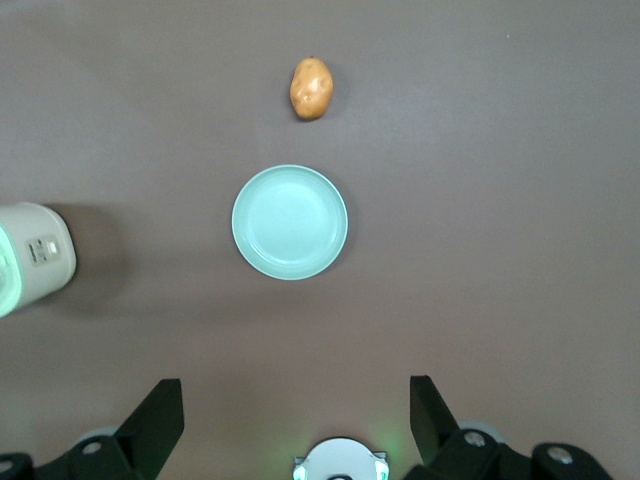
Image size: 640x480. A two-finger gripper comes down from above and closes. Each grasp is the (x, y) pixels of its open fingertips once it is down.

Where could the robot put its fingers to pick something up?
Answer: [[286, 82], [337, 99]]

